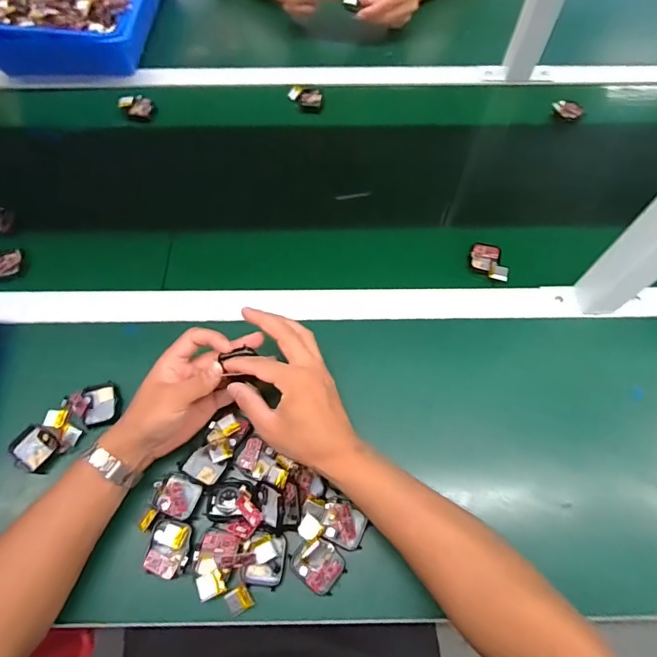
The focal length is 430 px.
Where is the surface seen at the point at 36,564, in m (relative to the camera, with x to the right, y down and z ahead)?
(-0.234, 0.188, 0.341)

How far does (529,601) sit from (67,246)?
62.7 centimetres

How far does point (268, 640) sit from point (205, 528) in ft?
0.826

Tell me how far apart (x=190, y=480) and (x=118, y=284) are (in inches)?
12.70

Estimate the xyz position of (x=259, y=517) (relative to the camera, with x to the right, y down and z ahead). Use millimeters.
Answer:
(-65, 177, 399)

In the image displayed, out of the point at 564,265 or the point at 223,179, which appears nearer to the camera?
the point at 564,265

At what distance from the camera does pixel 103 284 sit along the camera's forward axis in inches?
23.19

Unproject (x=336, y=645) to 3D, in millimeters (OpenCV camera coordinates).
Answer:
(10, 394, 530)

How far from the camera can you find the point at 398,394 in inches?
24.97

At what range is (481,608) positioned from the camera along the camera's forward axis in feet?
1.040

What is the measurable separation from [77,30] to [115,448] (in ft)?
2.090

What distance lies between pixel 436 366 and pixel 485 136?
465 mm

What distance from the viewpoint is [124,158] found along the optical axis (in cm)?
98.2

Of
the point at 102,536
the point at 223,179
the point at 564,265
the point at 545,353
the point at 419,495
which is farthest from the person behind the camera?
the point at 223,179

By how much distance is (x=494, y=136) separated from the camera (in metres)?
0.775

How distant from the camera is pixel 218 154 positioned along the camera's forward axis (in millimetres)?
1116

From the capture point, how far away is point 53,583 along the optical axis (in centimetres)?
34.9

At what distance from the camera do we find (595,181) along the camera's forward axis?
0.666 m

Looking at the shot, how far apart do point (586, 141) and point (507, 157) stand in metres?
0.132

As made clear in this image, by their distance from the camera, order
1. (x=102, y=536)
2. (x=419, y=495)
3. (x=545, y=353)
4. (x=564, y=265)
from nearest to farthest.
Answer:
(x=419, y=495) < (x=102, y=536) < (x=564, y=265) < (x=545, y=353)

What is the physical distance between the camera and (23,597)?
0.333 m

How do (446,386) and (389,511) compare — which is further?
(446,386)

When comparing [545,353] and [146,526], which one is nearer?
[146,526]
